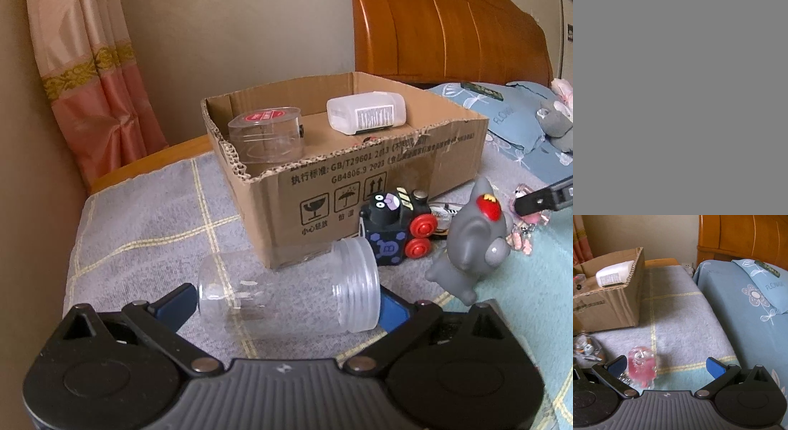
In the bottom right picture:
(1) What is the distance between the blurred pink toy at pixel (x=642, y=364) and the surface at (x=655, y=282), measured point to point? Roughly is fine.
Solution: 22 centimetres.
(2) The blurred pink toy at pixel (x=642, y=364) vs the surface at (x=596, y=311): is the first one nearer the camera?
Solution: Yep.
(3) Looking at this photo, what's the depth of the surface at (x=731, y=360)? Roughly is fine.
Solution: 16 centimetres.
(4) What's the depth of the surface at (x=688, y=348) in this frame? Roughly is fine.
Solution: 17 centimetres.
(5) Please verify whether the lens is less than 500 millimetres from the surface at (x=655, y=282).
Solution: Yep.
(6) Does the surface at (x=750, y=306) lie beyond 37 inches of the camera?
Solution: Nope.
